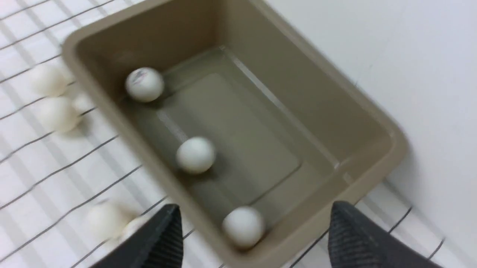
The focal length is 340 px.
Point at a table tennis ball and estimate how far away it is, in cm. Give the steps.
Location: (144, 81)
Opposite edges: (128, 93), (161, 76)
Size in pixels = sqrt((161 - 128)^2 + (93 - 76)^2) = 37 px
Physical size: about 4.3 cm
Distance from the camera = focal length * physical size / size in pixels = 340 * 4.3 / 37 = 39.5 cm
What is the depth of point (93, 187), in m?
0.366
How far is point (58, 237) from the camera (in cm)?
34.0
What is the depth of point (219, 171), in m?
0.389
